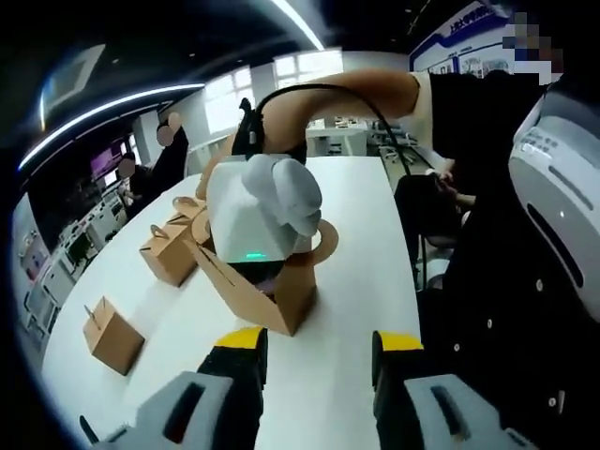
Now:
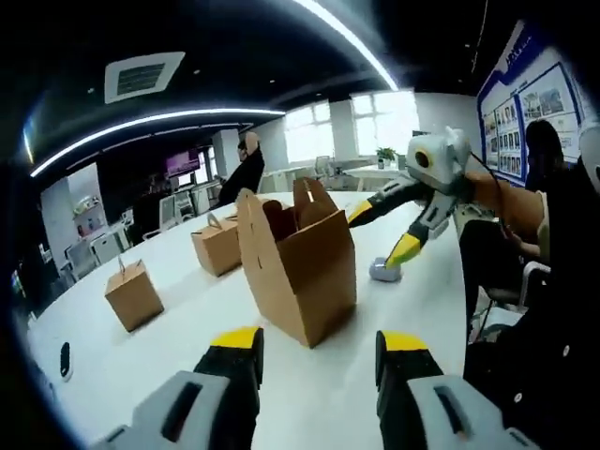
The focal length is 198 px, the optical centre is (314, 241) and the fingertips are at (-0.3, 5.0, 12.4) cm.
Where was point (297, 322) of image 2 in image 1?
[277, 320]
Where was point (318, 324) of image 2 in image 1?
[293, 316]
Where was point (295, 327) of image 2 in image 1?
[275, 323]
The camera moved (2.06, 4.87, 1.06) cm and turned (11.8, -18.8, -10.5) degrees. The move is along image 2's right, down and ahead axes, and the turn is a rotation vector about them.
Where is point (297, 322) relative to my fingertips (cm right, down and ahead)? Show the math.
Same point in image 1: (277, 320)
Lens distortion: small
Corrected for the turn = (277, 320) rotated by (-11.8, 18.8, 10.5) degrees = (323, 367)
Parallax in y = 367 − 322 = 45 px
Pixels from centre = 367 − 241 = 126 px
Depth = (focal length × move down − pixels from centre × move ahead) / parallax = (198 × 4.87 − 126 × 1.06) / 45 = (964.26 − 133.56) / 45 = 830.7 / 45 = 18.5 cm
Right of the camera ≈ -1.7 cm
Down from the camera ≈ 8.1 cm
Offset = (right, down, depth) − fingertips = (-1.7, 8.1, 18.5) − (-0.3, 5.0, 12.4) = (-1.4, 3.1, 6.1) cm
If I closed now, would that point be between the fingertips? no
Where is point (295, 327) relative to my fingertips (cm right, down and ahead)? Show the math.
Same point in image 1: (275, 323)
Lens distortion: small
Corrected for the turn = (275, 323) rotated by (-11.8, 18.8, 10.5) degrees = (320, 370)
Parallax in y = 370 − 327 = 43 px
Pixels from centre = 370 − 241 = 129 px
Depth = (focal length × move down − pixels from centre × move ahead) / parallax = (198 × 4.87 − 129 × 1.06) / 43 = (964.26 − 136.74) / 43 = 827.52 / 43 = 19.2 cm
Right of the camera ≈ -1.9 cm
Down from the camera ≈ 9.0 cm
Offset = (right, down, depth) − fingertips = (-1.9, 9.0, 19.2) − (-0.3, 5.0, 12.4) = (-1.6, 4.0, 6.8) cm
If I closed now, would that point be between the fingertips? no
